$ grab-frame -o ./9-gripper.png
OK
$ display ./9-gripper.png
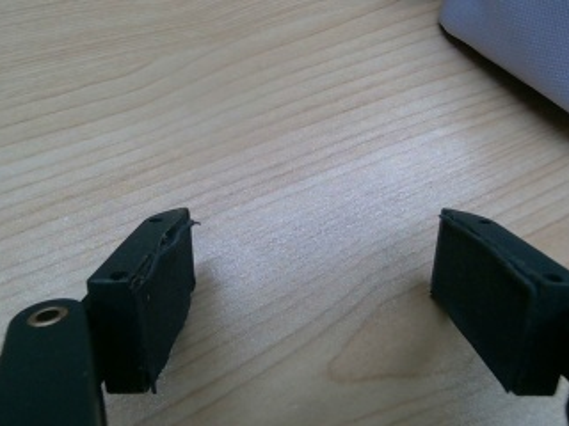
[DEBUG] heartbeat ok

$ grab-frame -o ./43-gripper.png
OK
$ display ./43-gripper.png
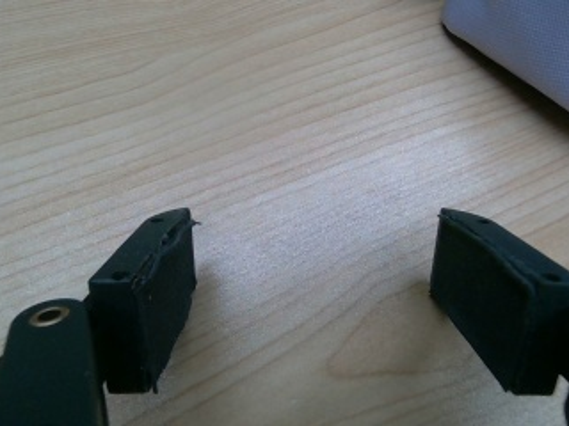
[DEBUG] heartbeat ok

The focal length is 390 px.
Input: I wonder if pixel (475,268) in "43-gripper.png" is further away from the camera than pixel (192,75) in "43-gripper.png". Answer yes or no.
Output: no
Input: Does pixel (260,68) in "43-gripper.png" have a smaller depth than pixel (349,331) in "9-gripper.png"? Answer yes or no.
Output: no
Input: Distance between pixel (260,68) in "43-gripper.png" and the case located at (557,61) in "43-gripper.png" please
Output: 0.101 m
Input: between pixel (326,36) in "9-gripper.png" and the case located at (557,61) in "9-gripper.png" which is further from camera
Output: pixel (326,36) in "9-gripper.png"
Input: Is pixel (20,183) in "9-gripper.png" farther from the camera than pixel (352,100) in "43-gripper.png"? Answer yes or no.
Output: no
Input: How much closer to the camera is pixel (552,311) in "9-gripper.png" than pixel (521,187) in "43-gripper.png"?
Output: 0.064 m
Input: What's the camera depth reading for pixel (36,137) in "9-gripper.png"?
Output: 0.132 m
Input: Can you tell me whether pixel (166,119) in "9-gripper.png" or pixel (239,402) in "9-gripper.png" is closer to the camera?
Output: pixel (239,402) in "9-gripper.png"
